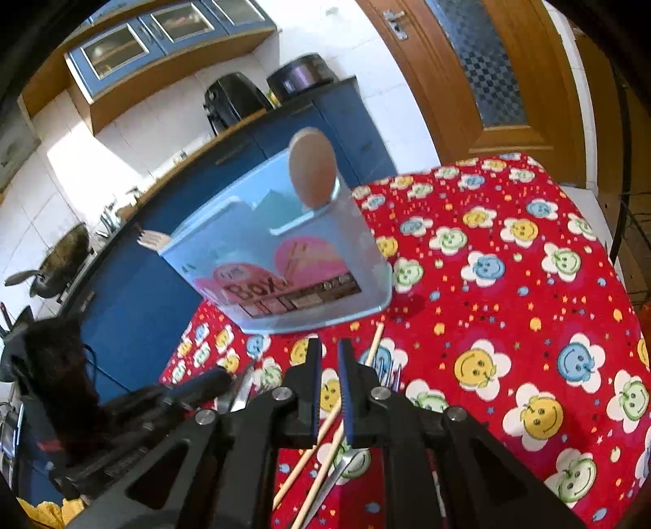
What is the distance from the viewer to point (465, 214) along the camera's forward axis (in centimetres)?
23.4

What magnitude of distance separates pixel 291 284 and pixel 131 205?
0.56 meters

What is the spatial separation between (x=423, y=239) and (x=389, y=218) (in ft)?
0.24

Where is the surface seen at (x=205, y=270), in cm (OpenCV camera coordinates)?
(-11.0, -1.1, 20.9)

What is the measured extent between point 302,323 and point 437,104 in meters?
1.27

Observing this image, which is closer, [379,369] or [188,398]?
[188,398]

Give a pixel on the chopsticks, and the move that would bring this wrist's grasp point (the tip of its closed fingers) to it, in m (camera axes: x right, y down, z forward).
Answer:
[335, 447], offset (0.005, 0.076, 0.015)

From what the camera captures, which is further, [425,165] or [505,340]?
[425,165]

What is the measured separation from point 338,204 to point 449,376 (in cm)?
13.5

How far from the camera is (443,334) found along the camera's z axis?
164 millimetres

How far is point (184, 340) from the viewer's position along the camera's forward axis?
37.4 cm

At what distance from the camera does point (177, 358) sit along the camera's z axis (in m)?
0.35

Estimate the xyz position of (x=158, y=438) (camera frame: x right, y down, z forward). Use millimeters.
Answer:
(-94, 87, 96)

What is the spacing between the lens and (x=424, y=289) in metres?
0.20

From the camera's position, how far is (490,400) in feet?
0.37

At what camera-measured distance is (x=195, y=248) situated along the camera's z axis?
18.8cm

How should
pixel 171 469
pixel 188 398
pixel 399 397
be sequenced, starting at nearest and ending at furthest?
1. pixel 171 469
2. pixel 399 397
3. pixel 188 398

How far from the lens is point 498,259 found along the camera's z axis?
175 mm
